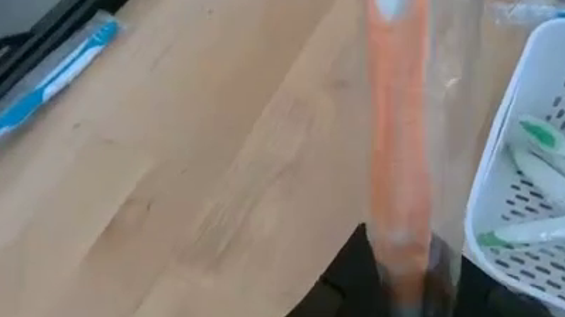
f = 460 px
the blue toothbrush @ 16,113 to the spot at pixel 247,2 dist (cm)	18.0
the blue toothbrush @ 16,113 camera depth (cm)	32.9
point-to-point distance the spot at pixel 12,177–the spot at pixel 530,309 (cm)	32.7
